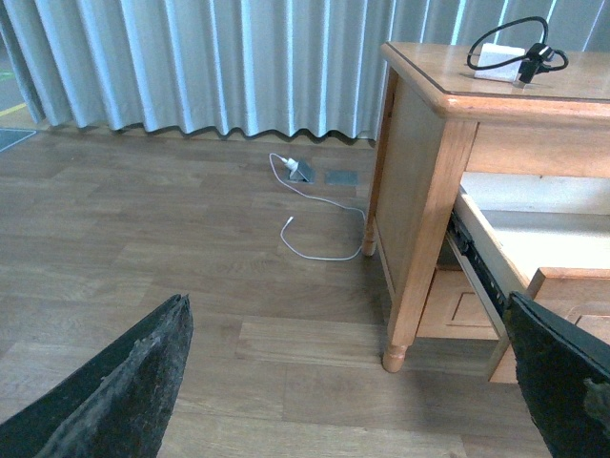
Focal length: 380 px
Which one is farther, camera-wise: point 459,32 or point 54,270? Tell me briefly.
Point 459,32 lies farther out.
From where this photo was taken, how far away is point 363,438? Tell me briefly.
Looks like 24.0 inches.
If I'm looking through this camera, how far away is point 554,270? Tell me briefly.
The camera is 12.1 inches from point 554,270.
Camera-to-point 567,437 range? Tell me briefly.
Point 567,437 sits about 3.0 inches away.
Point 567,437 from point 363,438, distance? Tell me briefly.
About 23.9 inches apart.
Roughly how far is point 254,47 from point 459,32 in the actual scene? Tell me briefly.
They're about 31.1 inches apart.
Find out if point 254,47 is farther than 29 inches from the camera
Yes.
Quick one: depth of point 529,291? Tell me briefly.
Approximately 12.7 inches.
